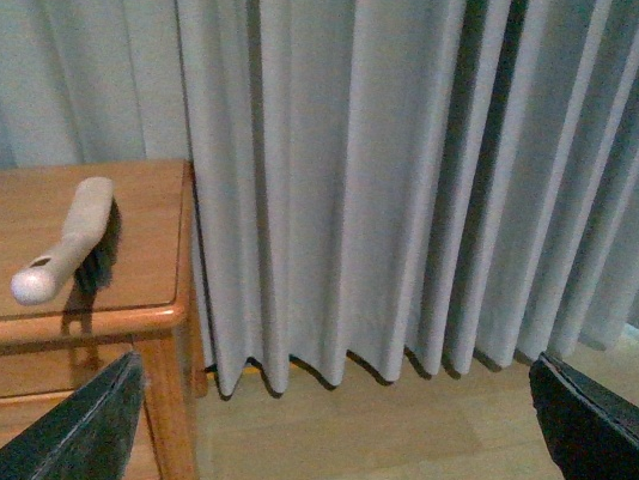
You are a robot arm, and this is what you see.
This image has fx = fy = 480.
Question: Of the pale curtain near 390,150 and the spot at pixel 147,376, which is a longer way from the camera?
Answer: the pale curtain near 390,150

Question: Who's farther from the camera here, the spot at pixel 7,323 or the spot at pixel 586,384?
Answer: the spot at pixel 7,323

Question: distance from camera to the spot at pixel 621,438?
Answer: 7.7 cm

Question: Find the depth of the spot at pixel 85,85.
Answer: 69.8 cm

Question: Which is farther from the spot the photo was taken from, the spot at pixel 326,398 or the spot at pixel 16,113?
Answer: the spot at pixel 326,398

